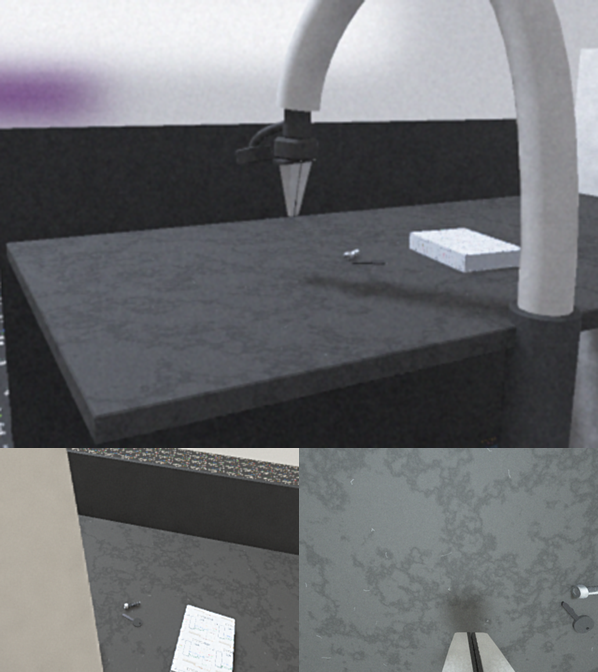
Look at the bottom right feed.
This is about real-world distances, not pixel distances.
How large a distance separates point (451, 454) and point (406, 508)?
0.070 m

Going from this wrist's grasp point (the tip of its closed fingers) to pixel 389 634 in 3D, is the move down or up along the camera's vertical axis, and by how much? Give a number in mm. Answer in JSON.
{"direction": "down", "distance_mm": 56}

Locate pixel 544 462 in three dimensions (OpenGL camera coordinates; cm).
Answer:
(9.6, 9.8, -15.5)

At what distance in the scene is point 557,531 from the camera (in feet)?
0.563

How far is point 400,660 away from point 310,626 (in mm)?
128

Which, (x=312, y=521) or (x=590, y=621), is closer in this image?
(x=312, y=521)

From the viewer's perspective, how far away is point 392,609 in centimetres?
19.9

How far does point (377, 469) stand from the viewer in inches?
6.22

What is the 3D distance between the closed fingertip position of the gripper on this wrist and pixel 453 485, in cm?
14.1

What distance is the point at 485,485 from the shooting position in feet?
0.528

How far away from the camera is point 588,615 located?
0.197 metres

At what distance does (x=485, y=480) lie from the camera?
159 mm

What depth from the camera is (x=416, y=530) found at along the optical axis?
0.568ft

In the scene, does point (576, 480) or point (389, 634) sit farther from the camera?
point (389, 634)

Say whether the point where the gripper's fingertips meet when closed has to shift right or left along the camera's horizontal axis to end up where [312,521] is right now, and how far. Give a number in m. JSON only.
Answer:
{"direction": "left", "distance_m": 0.164}

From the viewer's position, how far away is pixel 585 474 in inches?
6.18

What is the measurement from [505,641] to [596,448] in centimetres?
23.7

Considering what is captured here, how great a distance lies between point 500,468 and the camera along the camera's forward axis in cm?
15.6

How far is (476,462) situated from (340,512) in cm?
15.4

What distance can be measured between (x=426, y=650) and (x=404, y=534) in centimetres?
15.9

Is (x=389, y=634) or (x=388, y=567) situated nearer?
(x=388, y=567)

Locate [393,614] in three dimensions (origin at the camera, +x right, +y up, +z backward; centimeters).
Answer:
(-7.1, -7.1, -20.0)

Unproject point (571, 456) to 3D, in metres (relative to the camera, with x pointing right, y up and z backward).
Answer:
(0.122, 0.102, -0.153)

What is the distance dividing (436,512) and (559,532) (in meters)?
0.138

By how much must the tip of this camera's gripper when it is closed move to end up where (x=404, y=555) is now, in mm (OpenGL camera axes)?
(-64, 49, -91)
